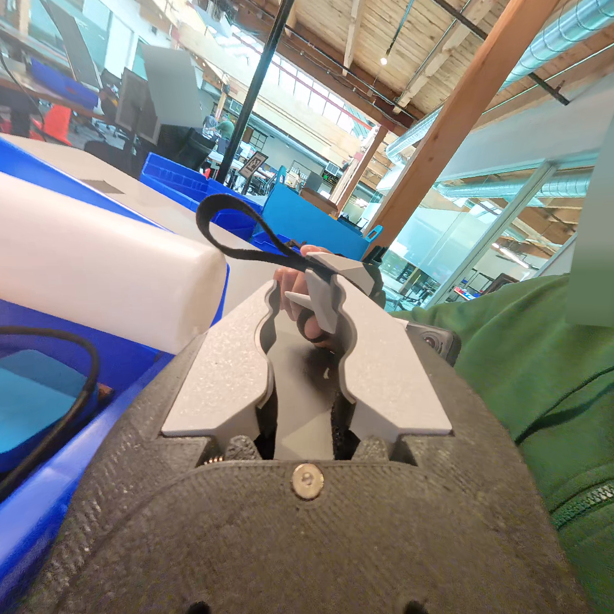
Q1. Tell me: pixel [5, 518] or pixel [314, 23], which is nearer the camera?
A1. pixel [5, 518]

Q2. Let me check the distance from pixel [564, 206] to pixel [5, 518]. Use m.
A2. 5.09

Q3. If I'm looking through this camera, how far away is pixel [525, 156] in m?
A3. 2.76

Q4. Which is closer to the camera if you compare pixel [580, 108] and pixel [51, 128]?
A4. pixel [580, 108]

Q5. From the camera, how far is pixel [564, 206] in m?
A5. 3.45

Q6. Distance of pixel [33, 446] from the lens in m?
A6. 0.12

